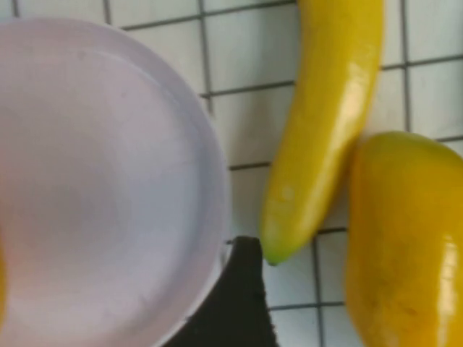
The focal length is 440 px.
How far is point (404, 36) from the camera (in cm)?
21.7
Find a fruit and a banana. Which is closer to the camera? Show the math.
Fruit: pixel (404, 276), depth ≈ 16.7 cm
Banana: pixel (341, 29), depth ≈ 19.0 cm
Compare the depths: 16.7 < 19.0
Closer: fruit
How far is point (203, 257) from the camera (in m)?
0.236
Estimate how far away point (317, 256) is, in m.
0.232
